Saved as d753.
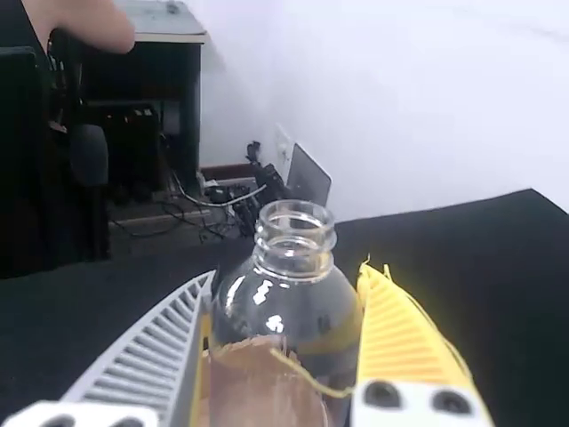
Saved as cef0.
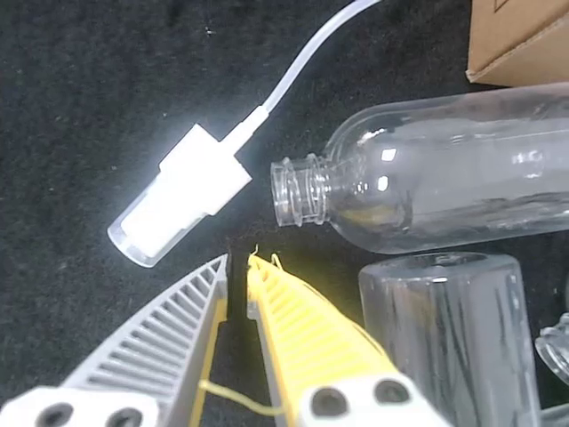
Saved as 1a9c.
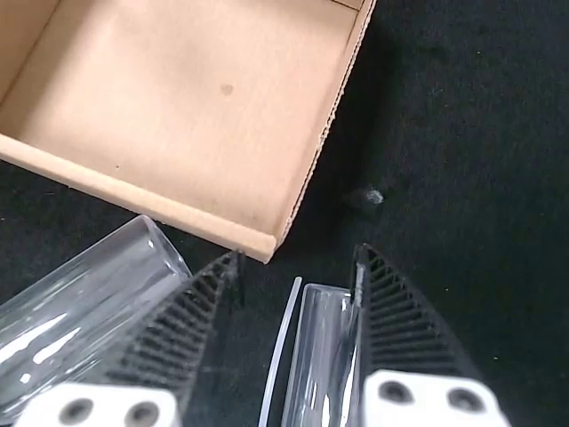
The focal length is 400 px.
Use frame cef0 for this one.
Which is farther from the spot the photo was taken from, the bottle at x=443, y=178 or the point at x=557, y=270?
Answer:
point at x=557, y=270
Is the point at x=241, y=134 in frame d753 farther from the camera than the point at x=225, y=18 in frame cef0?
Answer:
Yes
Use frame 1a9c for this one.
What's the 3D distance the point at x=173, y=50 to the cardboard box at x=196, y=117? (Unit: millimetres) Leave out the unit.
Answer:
39
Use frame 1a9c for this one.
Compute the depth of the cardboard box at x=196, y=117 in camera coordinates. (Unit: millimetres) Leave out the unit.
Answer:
206
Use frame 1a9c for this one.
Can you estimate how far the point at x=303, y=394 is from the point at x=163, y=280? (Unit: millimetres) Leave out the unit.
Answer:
80
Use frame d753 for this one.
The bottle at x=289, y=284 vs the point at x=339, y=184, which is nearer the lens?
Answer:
bottle at x=289, y=284
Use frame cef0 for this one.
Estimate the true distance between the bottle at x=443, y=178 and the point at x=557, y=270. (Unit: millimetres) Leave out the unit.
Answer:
73
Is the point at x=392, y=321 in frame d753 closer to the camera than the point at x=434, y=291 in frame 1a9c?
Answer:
Yes
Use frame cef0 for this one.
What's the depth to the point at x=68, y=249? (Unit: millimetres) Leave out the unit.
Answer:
139
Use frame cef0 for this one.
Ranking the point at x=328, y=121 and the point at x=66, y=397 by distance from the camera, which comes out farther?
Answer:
point at x=328, y=121
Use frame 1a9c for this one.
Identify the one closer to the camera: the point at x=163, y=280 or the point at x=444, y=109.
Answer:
point at x=163, y=280
